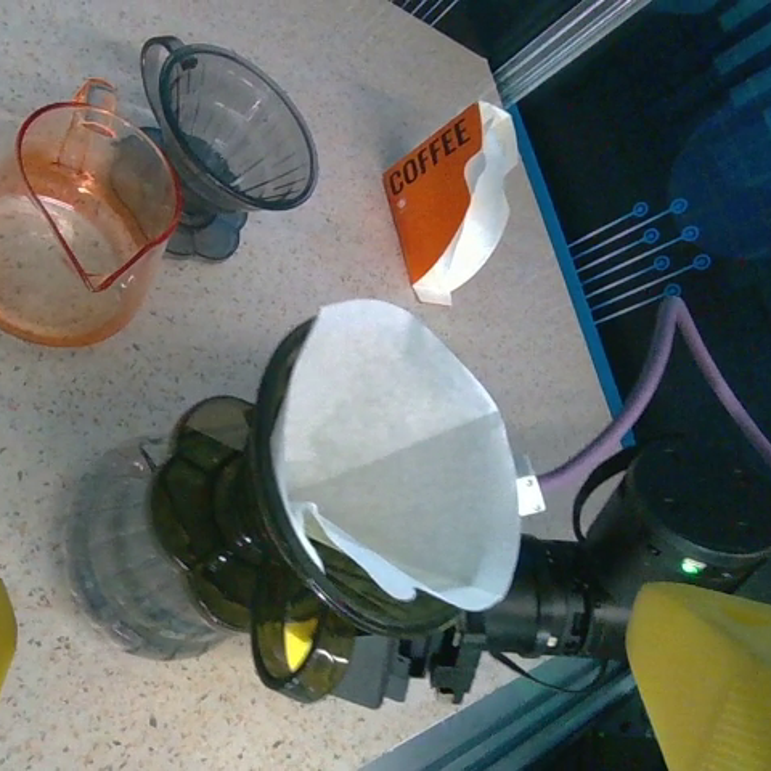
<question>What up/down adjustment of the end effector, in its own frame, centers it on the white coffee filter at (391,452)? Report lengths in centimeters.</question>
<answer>down 5.7 centimeters</answer>
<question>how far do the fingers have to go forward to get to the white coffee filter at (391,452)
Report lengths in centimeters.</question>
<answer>13.2 centimeters</answer>
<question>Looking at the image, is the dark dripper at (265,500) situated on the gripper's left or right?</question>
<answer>left</answer>
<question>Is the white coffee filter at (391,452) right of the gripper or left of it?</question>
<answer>right</answer>
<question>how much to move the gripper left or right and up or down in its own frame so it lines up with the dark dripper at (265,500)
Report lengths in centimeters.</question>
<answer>left 1.3 centimeters, then down 2.4 centimeters</answer>
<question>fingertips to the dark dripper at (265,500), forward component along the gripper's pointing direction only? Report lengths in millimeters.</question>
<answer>58 millimeters</answer>
